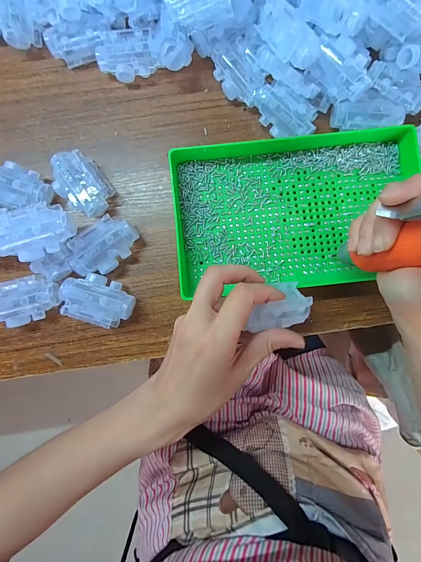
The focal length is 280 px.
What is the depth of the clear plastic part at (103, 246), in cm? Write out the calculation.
Opposite edges: (73, 271), (135, 227)
Real size ≈ 7.8 cm
Size in the image = √((135 - 73)² + (271 - 227)²) = 76 px
Depth = focal length × real size / size in the image = 280 × 7.8 / 76 = 28.7 cm
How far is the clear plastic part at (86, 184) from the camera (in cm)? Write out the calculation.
Opposite edges: (54, 154), (106, 212)
Real size ≈ 8.2 cm
Size in the image = √((106 - 54)² + (212 - 154)²) = 78 px
Depth = focal length × real size / size in the image = 280 × 8.2 / 78 = 29.4 cm
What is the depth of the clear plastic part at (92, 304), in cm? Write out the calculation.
Opposite edges: (59, 288), (133, 311)
Real size ≈ 7.8 cm
Size in the image = √((133 - 59)² + (311 - 288)²) = 77 px
Depth = focal length × real size / size in the image = 280 × 7.8 / 77 = 28.4 cm
